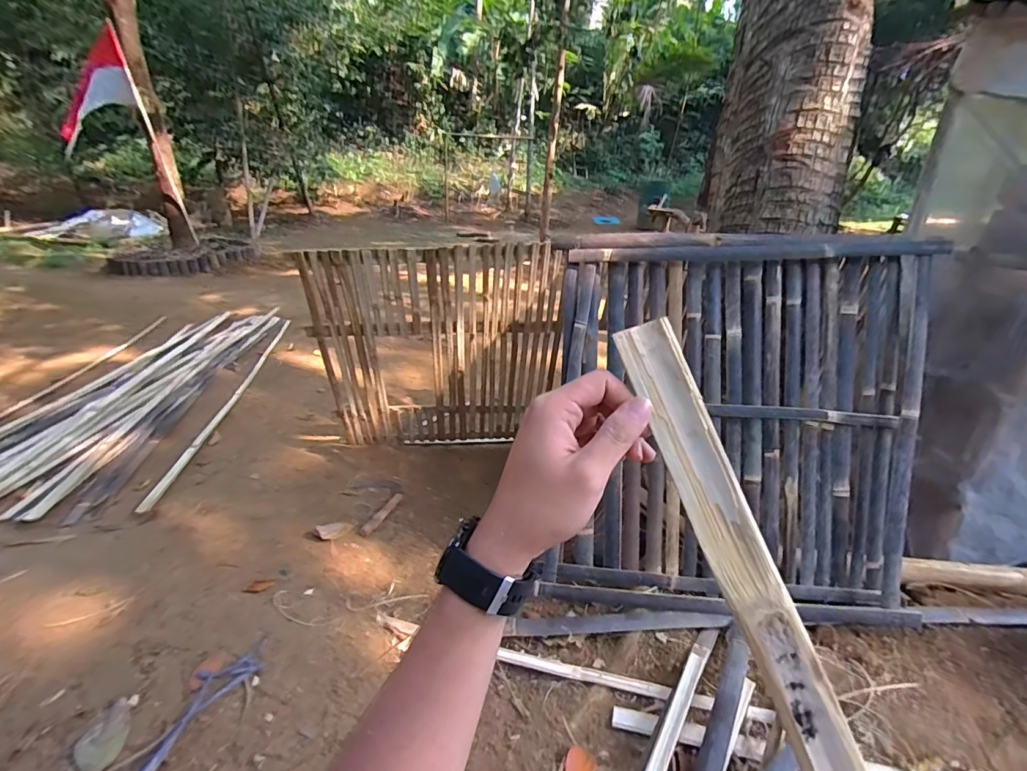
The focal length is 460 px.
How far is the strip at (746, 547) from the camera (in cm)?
25.6
